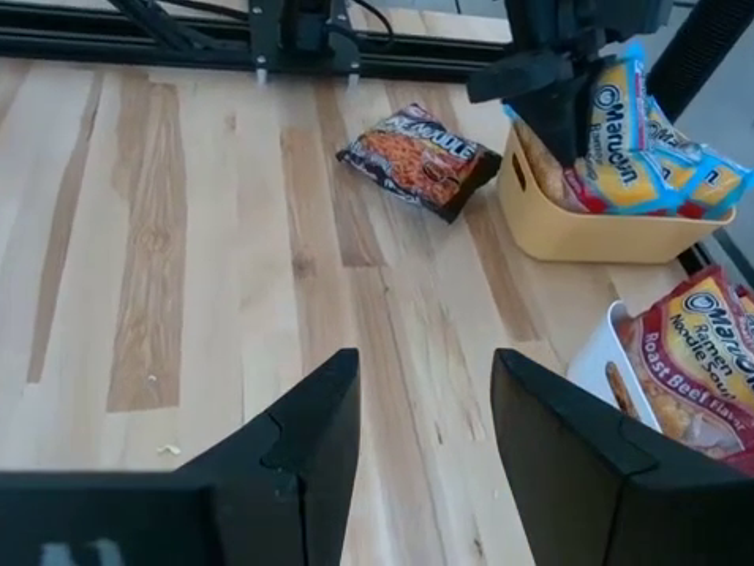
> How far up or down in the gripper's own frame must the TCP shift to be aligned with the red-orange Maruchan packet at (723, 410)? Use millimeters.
Move 134mm down.
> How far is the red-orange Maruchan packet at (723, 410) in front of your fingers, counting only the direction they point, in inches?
7.1in forward.
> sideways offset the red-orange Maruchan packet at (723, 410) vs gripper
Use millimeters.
Just about 210mm to the right.
